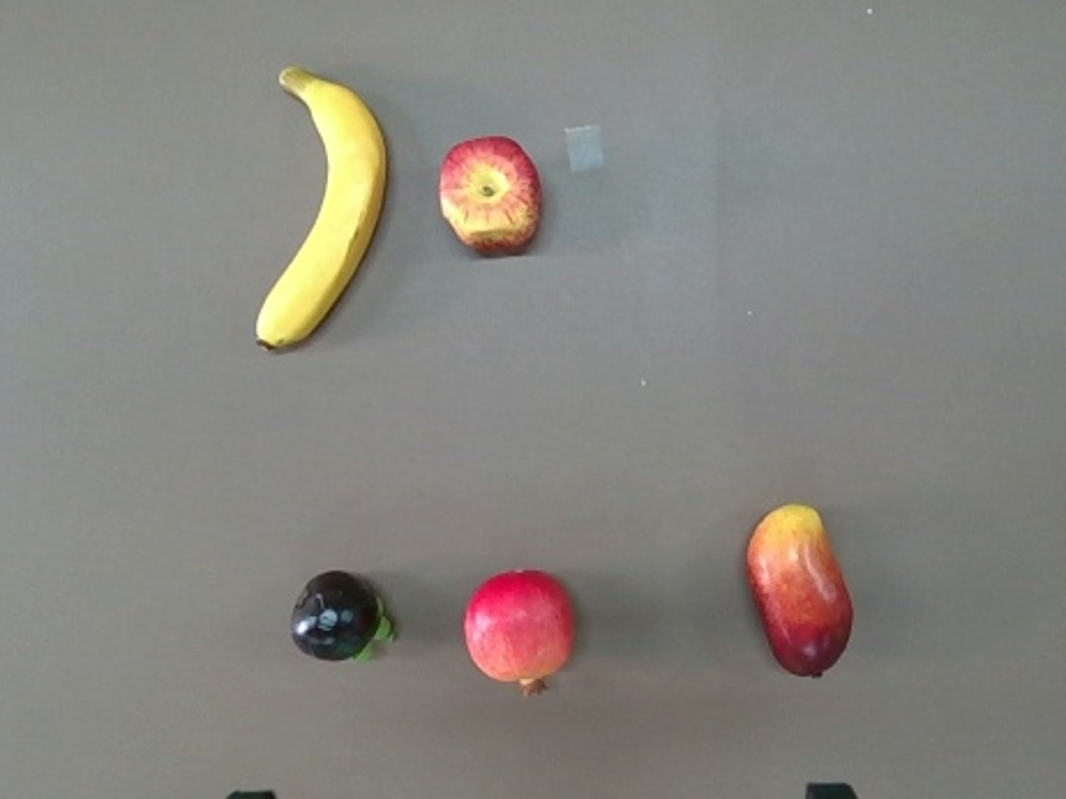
Q: Copying the photo's arrangement of the banana and the red apple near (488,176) onto a shelf, which side would the red apple occupy, right or left?
A) left
B) right
A: B
Q: After a horizontal flip of the picture, would the red apple sit further to the right or left than the banana?
A) left
B) right
A: A
Q: Suppose the wrist-camera picture is spun 180 degrees. Of the red apple or the banana, which ends up closer to the image's bottom?
A) the red apple
B) the banana
A: A
